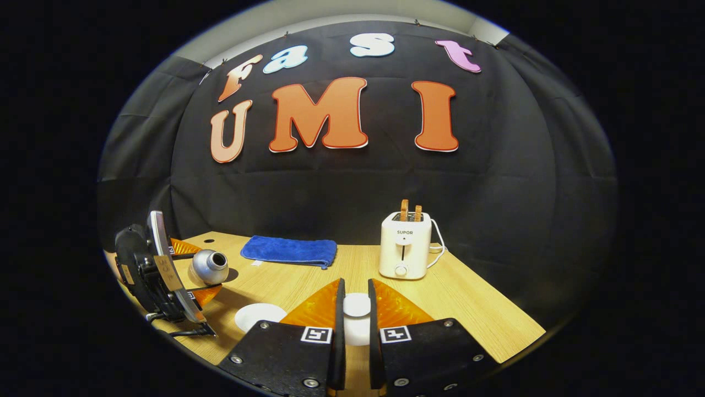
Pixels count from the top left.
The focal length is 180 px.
What's the depth of the pale wooden table at pixel [473, 308] in this frame? 0.235 m
Which lies at the greater depth: point [370, 139] or the cream toaster at pixel [406, 246]? point [370, 139]
how far between the cream toaster at pixel [406, 246] and the pale wooden table at pixel [473, 308] 0.240 m
Distance, the folded blue towel at pixel [289, 251] to point [398, 267]? 0.374 m
How far does the camera sit from the folded blue towel at pixel [289, 251]? 0.565 m
Need depth of point [398, 267] from the camera. 0.399 m
Estimate the camera's range to point [283, 190]. 0.635 m
